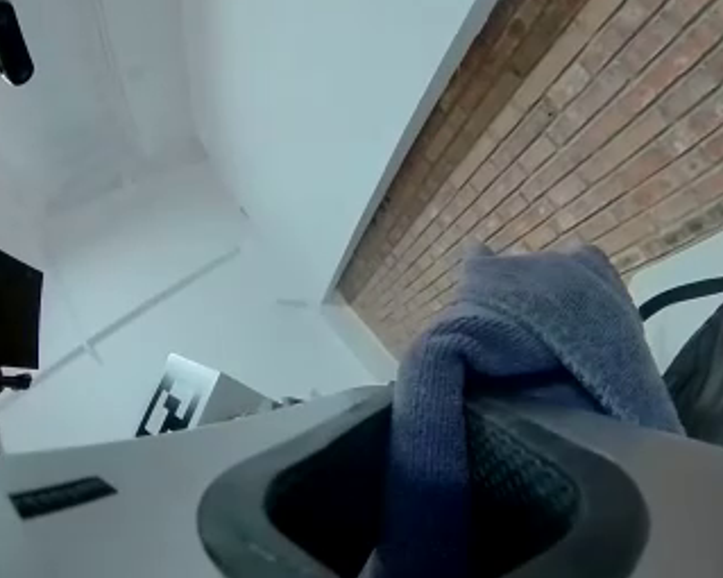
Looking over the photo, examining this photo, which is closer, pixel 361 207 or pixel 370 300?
pixel 361 207

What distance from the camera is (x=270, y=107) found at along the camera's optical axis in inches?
53.87

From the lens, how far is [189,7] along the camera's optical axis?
1476 mm

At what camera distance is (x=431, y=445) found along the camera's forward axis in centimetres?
9.2

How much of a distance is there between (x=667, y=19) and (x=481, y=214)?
0.731 metres

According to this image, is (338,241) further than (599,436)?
Yes

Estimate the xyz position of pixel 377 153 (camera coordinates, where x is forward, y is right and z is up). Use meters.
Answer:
(0.992, 0.041, 0.415)

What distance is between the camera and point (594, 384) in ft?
0.300

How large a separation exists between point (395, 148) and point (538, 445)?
3.152 ft

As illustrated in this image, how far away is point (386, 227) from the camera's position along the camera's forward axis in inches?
58.79

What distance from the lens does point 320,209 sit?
1.552 m

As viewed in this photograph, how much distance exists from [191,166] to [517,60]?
109.49 inches

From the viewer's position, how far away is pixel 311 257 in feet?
6.664

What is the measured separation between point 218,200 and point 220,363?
1.243m

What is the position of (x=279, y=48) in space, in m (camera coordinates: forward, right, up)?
(1.062, -0.336, 0.856)

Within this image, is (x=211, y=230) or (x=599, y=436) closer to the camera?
(x=599, y=436)

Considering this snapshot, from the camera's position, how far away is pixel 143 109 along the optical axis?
2.067 metres

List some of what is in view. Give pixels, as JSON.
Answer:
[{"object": "cloth", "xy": [547, 329]}]
